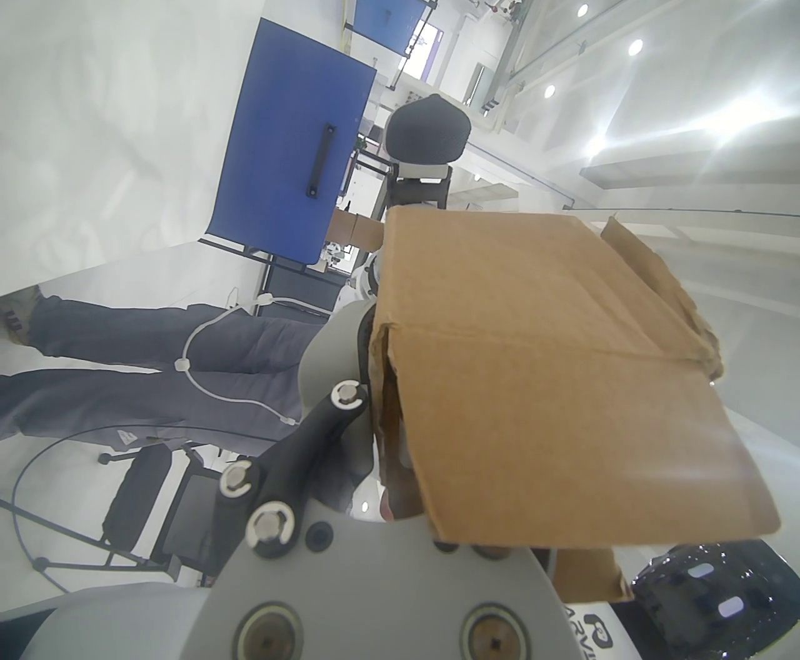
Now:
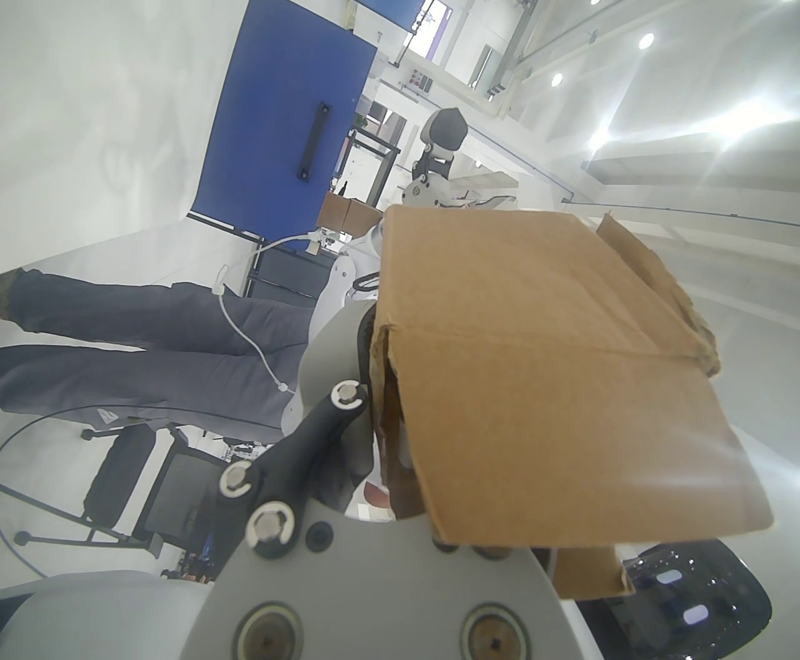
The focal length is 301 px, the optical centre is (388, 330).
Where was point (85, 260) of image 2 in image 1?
[102, 287]
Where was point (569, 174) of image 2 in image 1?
[568, 181]
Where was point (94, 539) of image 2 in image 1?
[112, 562]
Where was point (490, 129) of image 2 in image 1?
[487, 142]
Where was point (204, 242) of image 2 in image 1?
[214, 266]
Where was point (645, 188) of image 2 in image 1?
[646, 190]
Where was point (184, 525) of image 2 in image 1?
[200, 549]
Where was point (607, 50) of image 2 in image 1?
[597, 59]
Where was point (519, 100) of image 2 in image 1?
[514, 114]
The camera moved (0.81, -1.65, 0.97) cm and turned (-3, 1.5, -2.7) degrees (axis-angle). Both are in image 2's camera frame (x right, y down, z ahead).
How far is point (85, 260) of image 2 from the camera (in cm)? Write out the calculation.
In image 1: (102, 287)
Lens distortion: too large to triangulate
Depth by eye ≈ 118.0 cm
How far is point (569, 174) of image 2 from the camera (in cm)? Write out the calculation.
In image 1: (568, 181)
Lens distortion: small
Corrected for the turn = (568, 181) rotated by (3, -1.5, 2.7) degrees = (569, 172)
Shift in y = 172 − 174 = -2 px, too small to triangulate
Depth by eye ≈ 560.1 cm
